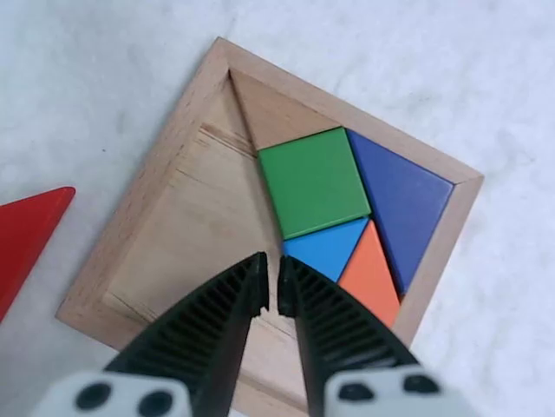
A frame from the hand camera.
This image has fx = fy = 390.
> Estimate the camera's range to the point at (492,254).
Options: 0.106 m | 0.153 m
0.153 m
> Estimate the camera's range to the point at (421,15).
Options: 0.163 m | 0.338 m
0.163 m
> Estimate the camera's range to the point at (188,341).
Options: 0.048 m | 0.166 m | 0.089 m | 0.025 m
0.089 m
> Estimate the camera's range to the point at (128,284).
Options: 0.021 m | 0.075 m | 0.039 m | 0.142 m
0.142 m
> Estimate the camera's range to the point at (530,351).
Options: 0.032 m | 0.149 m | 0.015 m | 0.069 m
0.149 m
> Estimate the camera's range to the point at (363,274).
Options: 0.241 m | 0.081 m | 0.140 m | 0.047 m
0.140 m
